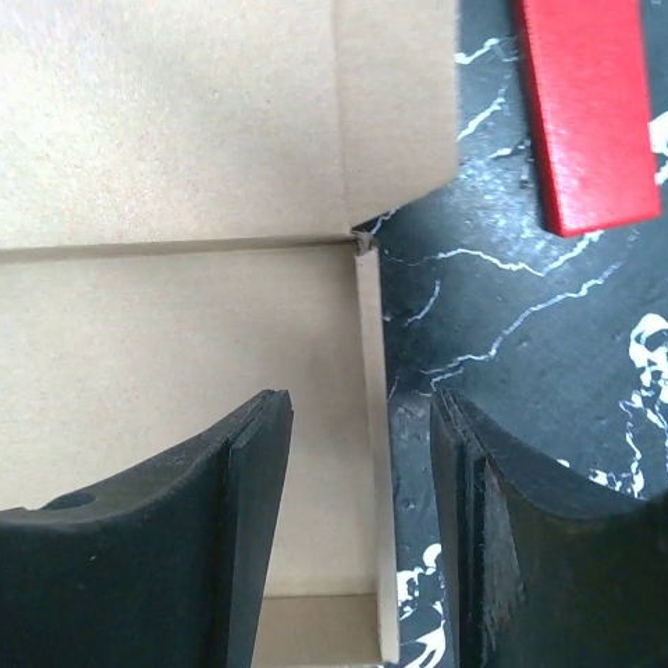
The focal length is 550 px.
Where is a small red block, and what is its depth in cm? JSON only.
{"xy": [587, 113], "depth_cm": 14.2}
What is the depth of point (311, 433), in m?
0.186
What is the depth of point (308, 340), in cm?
17.6
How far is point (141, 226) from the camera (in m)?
0.136
